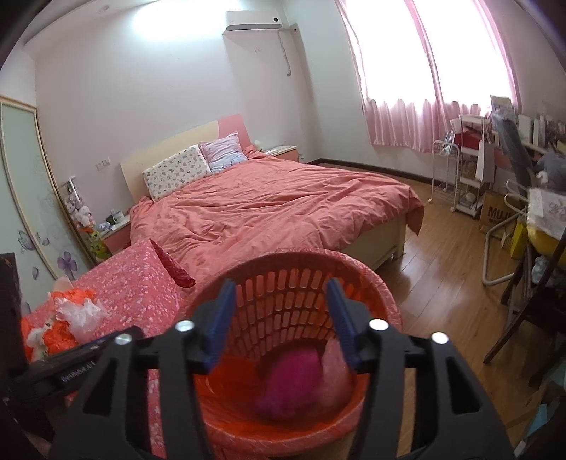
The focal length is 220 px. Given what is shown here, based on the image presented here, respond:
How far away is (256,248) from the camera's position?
752 millimetres

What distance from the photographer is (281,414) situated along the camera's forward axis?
26.9cm

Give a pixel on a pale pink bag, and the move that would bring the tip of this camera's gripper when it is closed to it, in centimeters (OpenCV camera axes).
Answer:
[336, 382], offset (9.0, 21.5, 16.1)

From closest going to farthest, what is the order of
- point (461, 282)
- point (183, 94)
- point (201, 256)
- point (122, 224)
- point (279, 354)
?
point (279, 354) < point (201, 256) < point (461, 282) < point (122, 224) < point (183, 94)

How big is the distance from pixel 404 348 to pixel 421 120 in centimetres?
223.0

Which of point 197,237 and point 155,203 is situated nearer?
point 197,237

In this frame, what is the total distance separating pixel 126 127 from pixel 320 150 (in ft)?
8.582

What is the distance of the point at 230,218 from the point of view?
1072mm

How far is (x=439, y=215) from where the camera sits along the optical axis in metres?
1.421

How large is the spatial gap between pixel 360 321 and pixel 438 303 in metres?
1.121

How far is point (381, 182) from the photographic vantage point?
102.6 cm

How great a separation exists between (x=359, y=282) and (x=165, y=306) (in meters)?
0.315

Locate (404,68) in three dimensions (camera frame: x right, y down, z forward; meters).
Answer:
(1.173, -1.566, 1.389)

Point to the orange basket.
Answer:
[297, 340]

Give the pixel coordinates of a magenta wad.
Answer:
(294,382)

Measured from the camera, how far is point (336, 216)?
2.678 feet

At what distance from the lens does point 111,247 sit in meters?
1.683

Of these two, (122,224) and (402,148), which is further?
(402,148)

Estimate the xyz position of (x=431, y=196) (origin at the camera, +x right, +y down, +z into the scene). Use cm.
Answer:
(138.3, -32.0, 165.1)

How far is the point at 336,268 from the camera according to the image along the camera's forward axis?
289 millimetres
